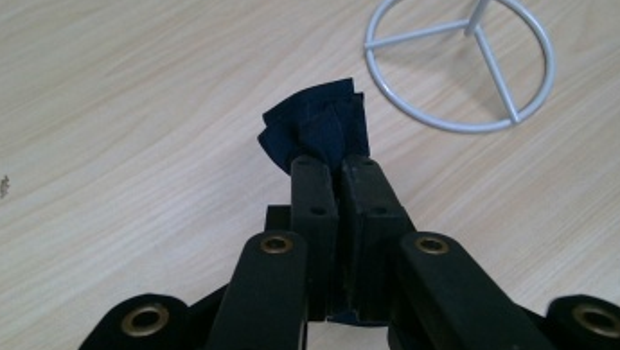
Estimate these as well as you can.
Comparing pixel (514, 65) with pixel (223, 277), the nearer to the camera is pixel (223, 277).
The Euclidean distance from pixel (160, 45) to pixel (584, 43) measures 323 mm.
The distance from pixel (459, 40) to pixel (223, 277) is 242 mm.
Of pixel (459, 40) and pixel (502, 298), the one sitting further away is pixel (459, 40).
